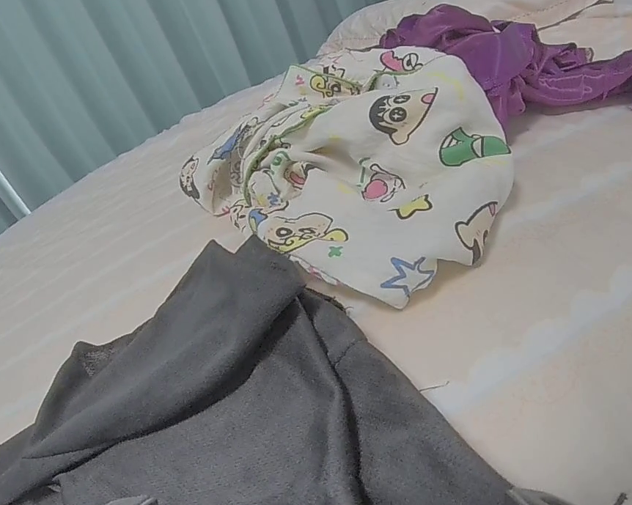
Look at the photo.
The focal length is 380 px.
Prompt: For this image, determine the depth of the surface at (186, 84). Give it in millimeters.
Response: 1386mm

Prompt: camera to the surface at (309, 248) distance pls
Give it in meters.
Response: 0.203m

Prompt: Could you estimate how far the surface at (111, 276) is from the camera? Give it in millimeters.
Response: 368mm

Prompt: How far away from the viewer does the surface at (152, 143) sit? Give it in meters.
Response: 1.013m

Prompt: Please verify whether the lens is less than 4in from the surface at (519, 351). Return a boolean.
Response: false

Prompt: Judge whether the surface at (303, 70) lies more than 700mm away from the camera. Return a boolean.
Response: false

